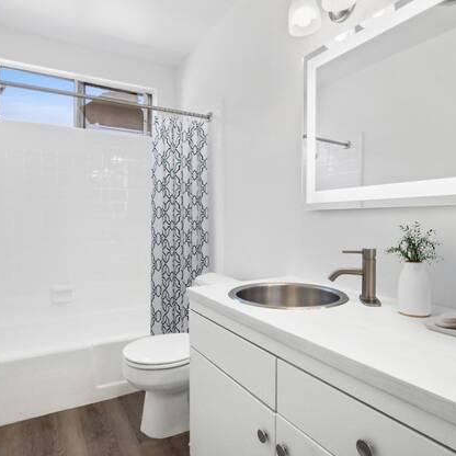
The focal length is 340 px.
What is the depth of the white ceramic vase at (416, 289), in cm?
104.1
